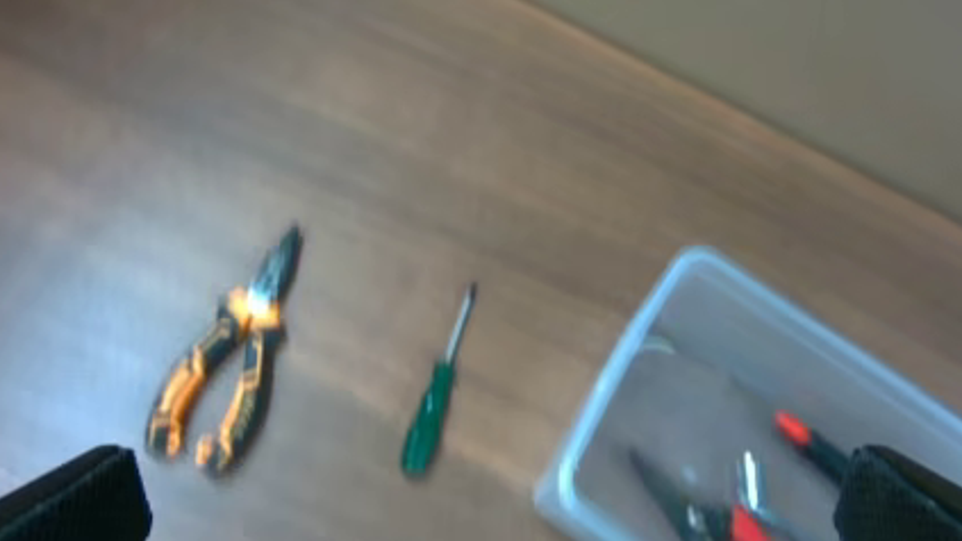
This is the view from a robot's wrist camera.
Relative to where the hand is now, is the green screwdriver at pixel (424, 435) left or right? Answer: left
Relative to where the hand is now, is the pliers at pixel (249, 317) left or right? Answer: left
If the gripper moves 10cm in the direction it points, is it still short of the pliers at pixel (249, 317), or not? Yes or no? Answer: Yes
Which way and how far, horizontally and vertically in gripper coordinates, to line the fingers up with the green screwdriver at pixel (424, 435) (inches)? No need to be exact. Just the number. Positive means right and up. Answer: -2, -10
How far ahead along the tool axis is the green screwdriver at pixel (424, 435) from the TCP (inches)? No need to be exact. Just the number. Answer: 11
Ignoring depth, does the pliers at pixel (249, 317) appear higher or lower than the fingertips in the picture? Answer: Higher
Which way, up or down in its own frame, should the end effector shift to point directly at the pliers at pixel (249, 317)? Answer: down
